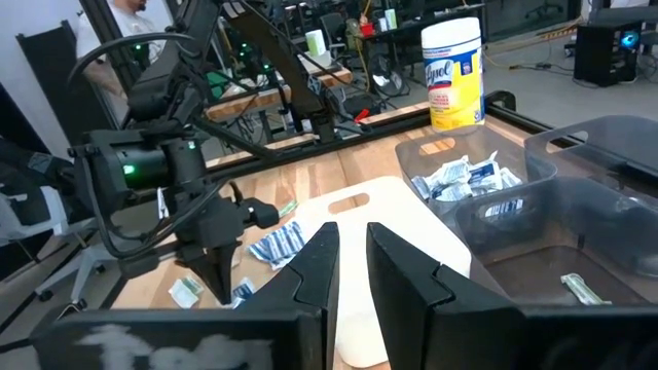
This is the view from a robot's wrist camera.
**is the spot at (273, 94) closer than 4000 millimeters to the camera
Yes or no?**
yes

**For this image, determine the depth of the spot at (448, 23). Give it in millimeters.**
about 627 millimeters

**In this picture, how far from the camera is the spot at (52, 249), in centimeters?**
about 277.6 centimeters

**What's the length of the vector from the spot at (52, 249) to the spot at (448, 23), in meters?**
about 3.429 meters

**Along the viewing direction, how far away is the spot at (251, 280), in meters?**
about 0.441 meters

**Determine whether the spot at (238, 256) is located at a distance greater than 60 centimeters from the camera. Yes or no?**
no

